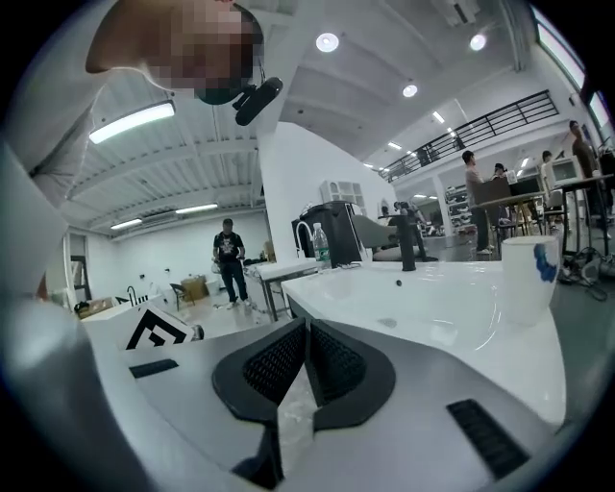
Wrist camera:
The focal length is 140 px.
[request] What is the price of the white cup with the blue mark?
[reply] The price of the cup cannot be determined from this photo.
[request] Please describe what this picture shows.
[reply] A wide-angle view from a gripper with black jaws shows a white sink with a dark faucet and a white cup with a blue mark on it, in a large bright workshop where several people are standing.
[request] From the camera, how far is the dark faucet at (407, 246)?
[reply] 0.39 m
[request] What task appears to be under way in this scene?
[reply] A gripper appears to be in use near a sink, possibly to handle the cup, although the exact task is not certain.
